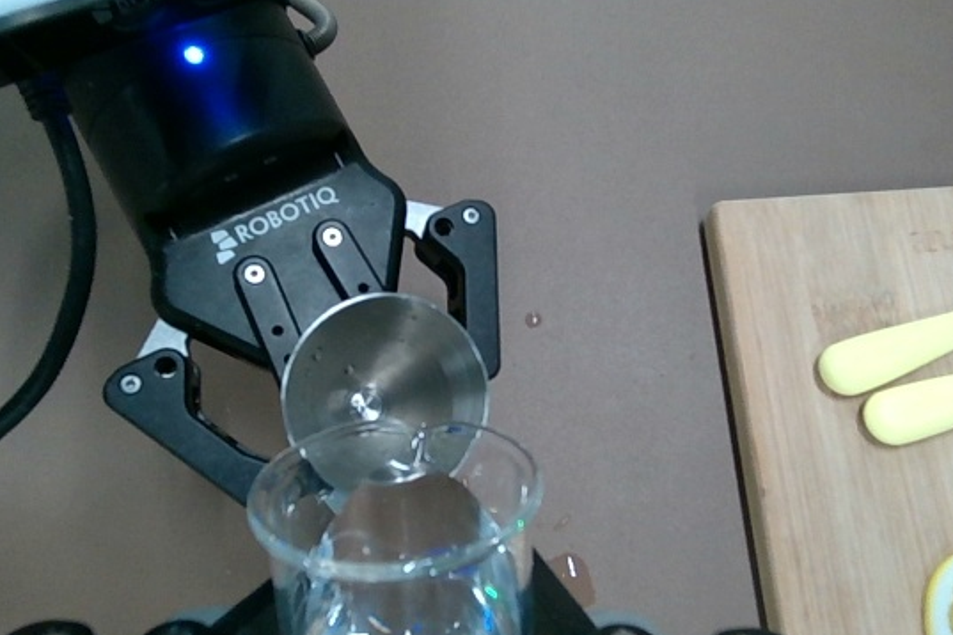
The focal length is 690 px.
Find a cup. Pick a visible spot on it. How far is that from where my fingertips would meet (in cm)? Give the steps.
Where the fingertips would meet: pixel (428, 574), depth ~ 16.4 cm
Cup: pixel (400, 568), depth ~ 11.2 cm
Forward = object depth - fingertip depth = 11.2 - 16.4 = -5.2 cm
Right of the fingertips ~ -0.1 cm
Down from the fingertips ~ -2.0 cm
Total distance = sqrt(forward**2 + right**2 + down**2) = sqrt((-5.2)**2 + (-0.1)**2 + (-2.0)**2) = 5.6 cm
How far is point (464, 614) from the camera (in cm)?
11.9
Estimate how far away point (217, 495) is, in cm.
28.7
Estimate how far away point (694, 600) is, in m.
0.274
